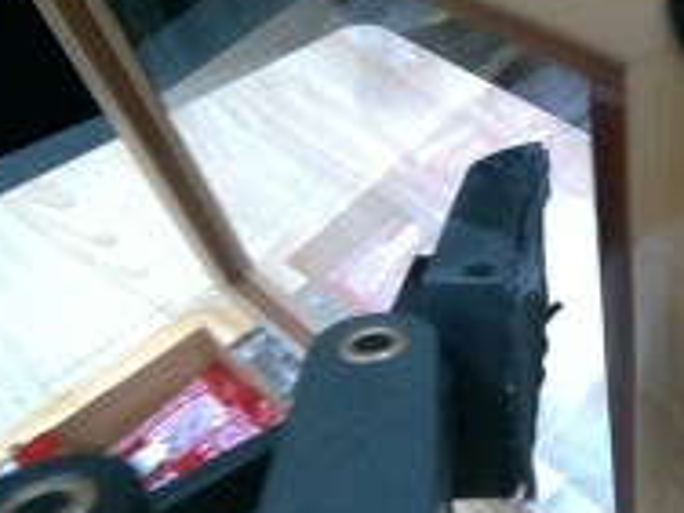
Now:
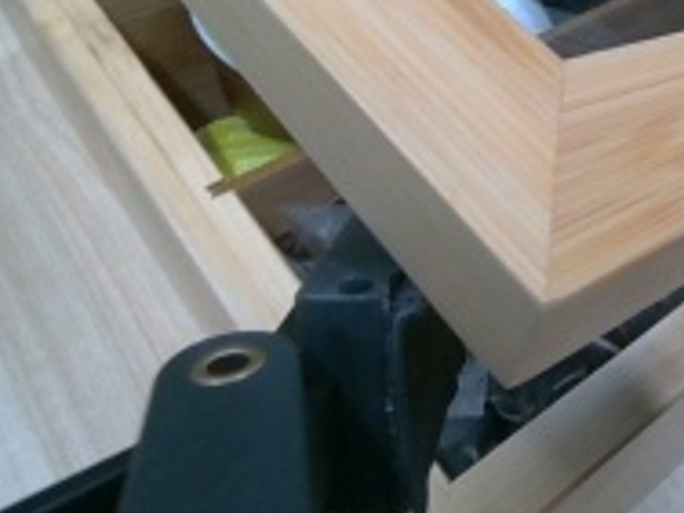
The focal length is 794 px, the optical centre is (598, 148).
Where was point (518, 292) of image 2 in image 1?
moved
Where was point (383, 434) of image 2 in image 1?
on the gripper
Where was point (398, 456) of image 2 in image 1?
on the gripper
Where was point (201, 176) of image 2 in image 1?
out of view
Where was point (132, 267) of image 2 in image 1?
out of view
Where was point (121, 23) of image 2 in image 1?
out of view
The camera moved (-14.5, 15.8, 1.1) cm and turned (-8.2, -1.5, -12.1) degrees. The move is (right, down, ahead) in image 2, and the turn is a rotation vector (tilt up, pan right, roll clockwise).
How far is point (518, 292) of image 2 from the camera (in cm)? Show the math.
In image 1: it moved, so can't triangulate
Depth ≈ 6.5 cm
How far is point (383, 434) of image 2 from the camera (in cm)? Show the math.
In image 1: it moves with the camera, so can't triangulate
Depth ≈ 7.0 cm
